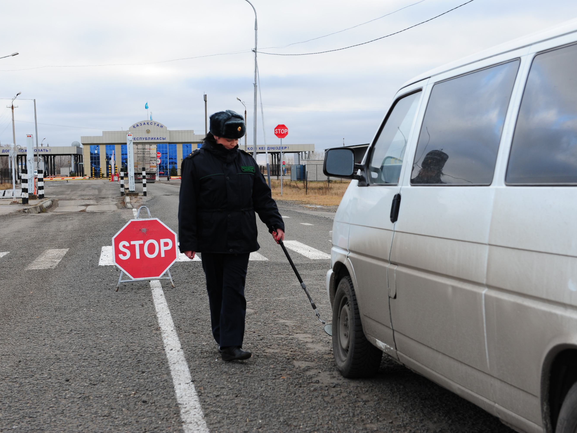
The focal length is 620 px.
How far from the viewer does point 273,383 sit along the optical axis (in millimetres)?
4344

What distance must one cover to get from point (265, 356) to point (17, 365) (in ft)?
6.38

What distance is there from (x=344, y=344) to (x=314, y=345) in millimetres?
895

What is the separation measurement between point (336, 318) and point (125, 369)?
1652 mm

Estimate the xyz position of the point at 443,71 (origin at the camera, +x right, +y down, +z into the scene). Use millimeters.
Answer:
(845, -788, 3347)

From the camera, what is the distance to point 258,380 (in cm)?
443

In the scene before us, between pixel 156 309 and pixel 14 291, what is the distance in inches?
92.6

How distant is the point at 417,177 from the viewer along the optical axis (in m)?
3.32

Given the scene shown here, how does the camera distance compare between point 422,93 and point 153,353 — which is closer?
point 422,93

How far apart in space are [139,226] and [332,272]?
160 inches

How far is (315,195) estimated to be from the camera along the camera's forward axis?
1273 inches

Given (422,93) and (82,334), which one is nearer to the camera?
(422,93)

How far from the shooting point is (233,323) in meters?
4.92

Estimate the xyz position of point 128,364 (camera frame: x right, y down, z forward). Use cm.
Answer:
(-124, 115, 480)

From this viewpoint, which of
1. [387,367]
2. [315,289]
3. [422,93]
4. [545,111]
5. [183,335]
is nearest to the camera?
[545,111]

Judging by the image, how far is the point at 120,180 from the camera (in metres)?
32.9

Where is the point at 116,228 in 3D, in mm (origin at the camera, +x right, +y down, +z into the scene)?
(-4344, 314, 15562)

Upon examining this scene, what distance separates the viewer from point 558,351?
86.6 inches

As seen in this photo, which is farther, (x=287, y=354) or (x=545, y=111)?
(x=287, y=354)

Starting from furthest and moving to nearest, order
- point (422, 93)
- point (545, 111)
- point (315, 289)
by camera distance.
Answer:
point (315, 289) > point (422, 93) > point (545, 111)

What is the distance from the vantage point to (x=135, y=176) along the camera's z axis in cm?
6390

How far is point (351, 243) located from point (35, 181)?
3374 centimetres

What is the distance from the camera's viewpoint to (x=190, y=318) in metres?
6.35
